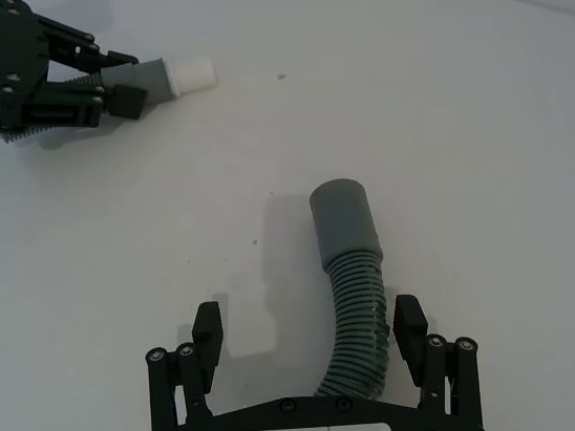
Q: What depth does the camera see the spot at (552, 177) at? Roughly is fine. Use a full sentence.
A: The spot at (552, 177) sits 23 cm from the camera.
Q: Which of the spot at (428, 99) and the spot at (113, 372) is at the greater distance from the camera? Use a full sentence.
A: Given the spot at (428, 99) and the spot at (113, 372), the farther one from the lens is the spot at (428, 99).
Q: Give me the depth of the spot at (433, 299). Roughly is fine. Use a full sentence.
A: The picture puts the spot at (433, 299) at a depth of 20 cm.
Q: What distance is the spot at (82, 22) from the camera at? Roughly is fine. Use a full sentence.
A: The spot at (82, 22) is at a depth of 33 cm.
